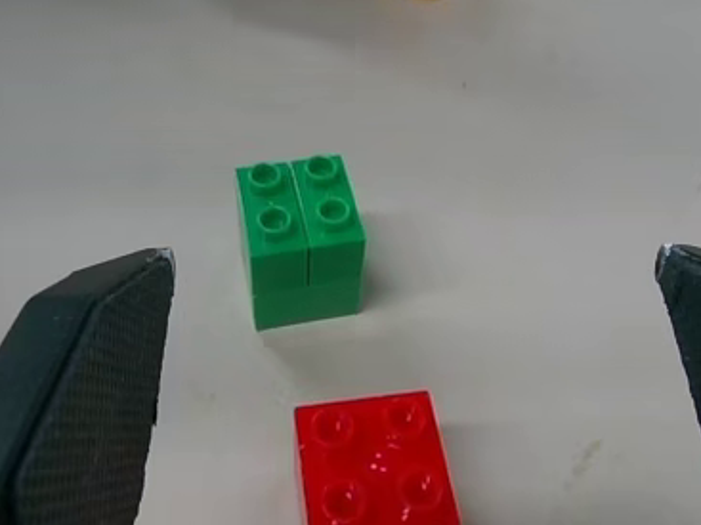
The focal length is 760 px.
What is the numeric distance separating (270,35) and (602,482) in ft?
0.603

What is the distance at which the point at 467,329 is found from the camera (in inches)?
7.86

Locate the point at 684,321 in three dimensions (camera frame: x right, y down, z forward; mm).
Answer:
(43, 7, 97)

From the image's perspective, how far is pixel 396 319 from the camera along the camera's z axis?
0.201 m

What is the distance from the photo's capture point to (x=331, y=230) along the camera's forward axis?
0.583 ft

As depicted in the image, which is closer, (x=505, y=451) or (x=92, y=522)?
(x=92, y=522)

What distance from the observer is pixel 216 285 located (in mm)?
206

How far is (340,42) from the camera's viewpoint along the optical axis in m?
0.269

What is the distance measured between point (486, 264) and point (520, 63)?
9.2cm

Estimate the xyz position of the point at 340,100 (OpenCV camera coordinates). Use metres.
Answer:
(-0.003, -0.055, 0.250)

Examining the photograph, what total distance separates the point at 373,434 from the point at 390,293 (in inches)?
2.58

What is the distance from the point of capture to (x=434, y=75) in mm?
259

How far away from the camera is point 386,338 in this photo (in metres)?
0.198

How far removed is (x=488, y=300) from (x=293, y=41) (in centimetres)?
12.5

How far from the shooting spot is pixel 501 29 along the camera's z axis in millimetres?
276

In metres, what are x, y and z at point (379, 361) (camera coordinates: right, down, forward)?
(0.007, 0.025, 0.194)

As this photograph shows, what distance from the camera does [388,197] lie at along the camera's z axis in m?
0.224

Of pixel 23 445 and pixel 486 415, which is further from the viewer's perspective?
pixel 486 415

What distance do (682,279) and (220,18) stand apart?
21.7cm

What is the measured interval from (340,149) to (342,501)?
124mm
